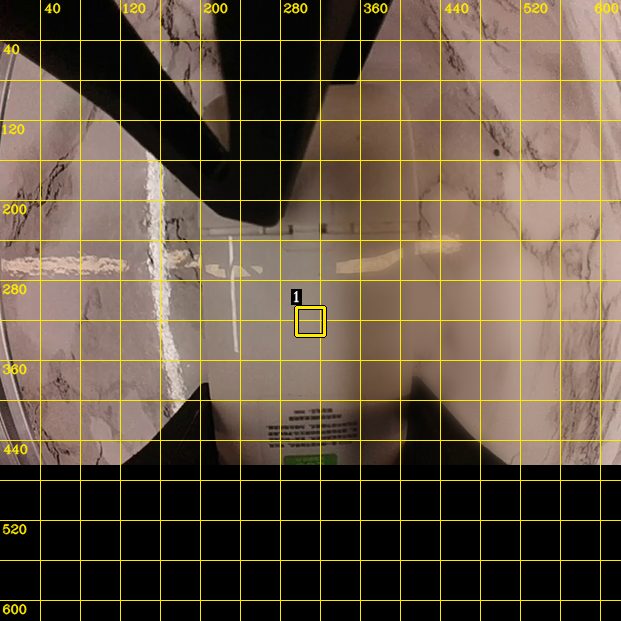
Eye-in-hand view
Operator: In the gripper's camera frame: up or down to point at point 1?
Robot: up
